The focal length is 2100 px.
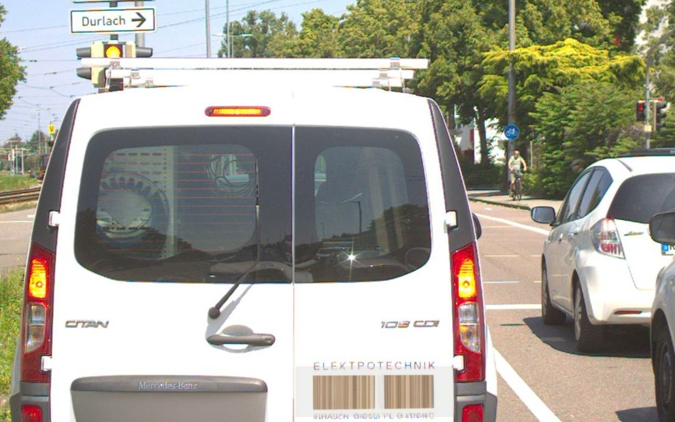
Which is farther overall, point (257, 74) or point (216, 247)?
point (216, 247)

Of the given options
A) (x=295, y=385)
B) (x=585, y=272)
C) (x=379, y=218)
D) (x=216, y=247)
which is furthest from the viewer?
(x=585, y=272)

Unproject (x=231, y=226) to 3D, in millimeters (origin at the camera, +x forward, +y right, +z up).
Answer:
(9171, -464, -67)

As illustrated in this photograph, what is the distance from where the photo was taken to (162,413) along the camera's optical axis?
287 inches

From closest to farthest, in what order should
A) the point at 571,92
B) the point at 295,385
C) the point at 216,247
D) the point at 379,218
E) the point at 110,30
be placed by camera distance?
the point at 295,385 → the point at 379,218 → the point at 216,247 → the point at 110,30 → the point at 571,92

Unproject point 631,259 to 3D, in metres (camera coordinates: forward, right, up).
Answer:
(15.76, 2.21, -0.36)

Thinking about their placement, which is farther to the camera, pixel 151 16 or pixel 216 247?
pixel 151 16

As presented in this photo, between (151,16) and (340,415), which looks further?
(151,16)

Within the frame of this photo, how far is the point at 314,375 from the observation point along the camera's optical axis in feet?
24.8

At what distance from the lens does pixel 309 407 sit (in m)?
7.27

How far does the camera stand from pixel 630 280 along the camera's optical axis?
15.7 meters

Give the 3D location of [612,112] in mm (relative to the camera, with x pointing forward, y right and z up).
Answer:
(71014, 9313, 3311)

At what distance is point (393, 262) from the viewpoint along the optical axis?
7738 mm

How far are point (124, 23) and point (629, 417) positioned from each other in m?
17.7

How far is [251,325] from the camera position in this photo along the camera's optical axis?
23.8 feet

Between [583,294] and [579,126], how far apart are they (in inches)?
2297

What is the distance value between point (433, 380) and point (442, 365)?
0.22 ft

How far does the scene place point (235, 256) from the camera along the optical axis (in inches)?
355

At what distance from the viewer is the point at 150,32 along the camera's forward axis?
29162 millimetres

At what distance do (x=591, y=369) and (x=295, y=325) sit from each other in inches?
319

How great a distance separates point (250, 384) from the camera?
7250 millimetres

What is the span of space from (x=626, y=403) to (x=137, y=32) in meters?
17.0

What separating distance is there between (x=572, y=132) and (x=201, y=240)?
6619 centimetres
